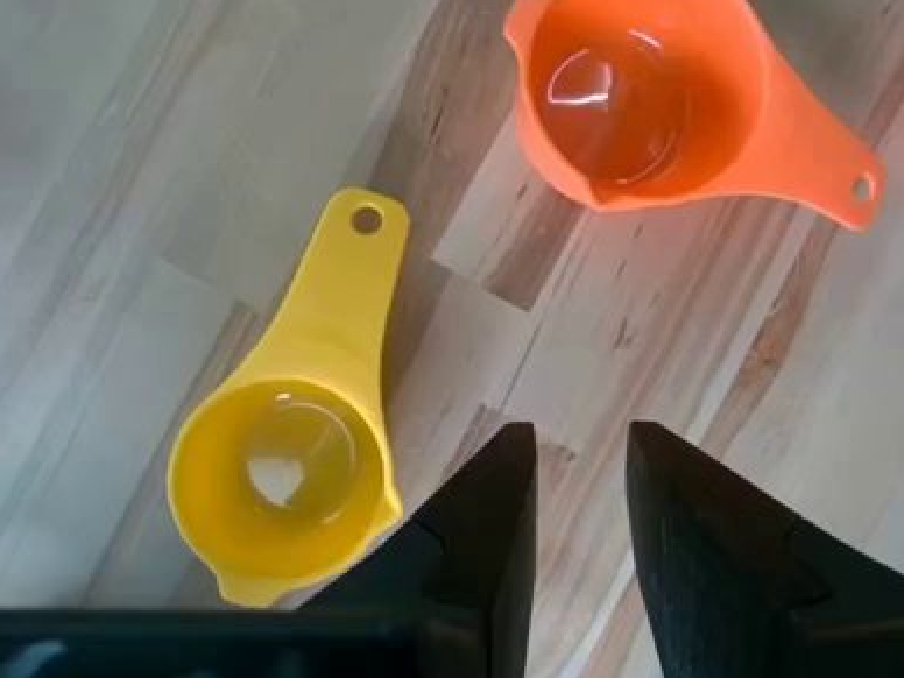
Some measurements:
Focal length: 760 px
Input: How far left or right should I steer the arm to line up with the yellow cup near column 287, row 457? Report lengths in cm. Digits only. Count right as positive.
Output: -9.8
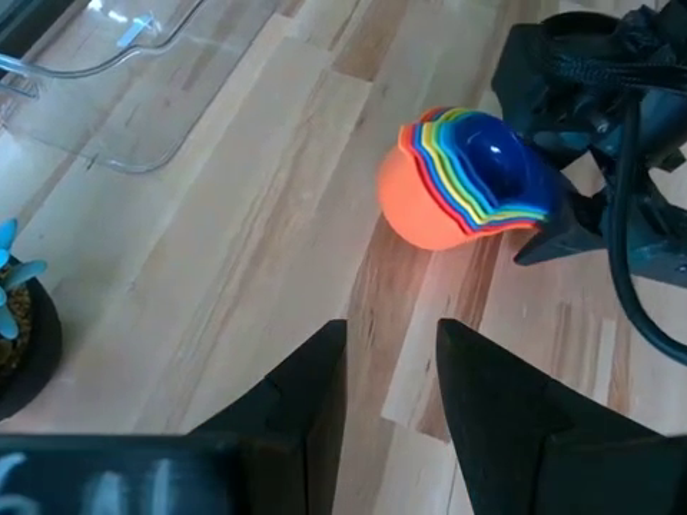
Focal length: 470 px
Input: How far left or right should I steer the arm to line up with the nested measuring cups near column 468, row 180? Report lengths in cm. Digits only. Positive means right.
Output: +5.1
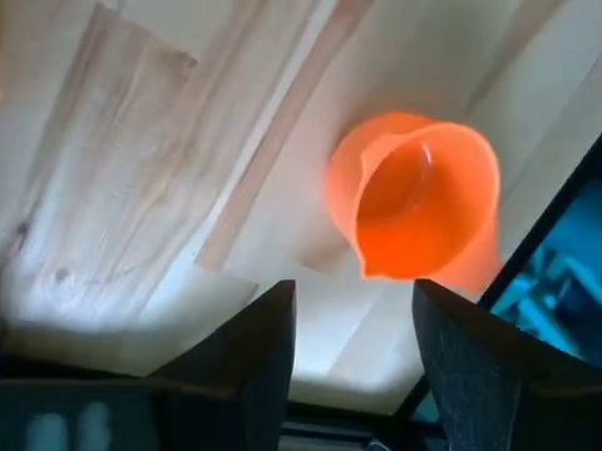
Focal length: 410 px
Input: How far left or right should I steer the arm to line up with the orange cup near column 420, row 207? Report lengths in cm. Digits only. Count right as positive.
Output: +5.0
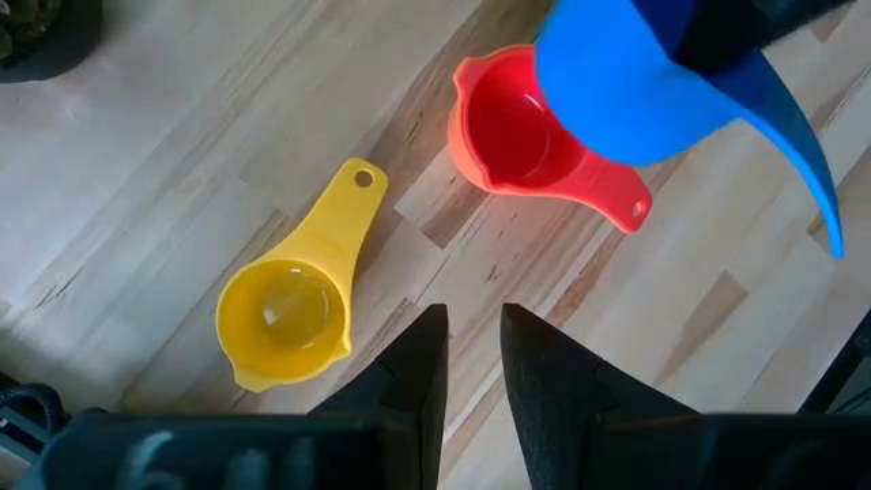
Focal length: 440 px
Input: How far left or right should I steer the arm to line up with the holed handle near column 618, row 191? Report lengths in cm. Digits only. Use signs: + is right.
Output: +9.8
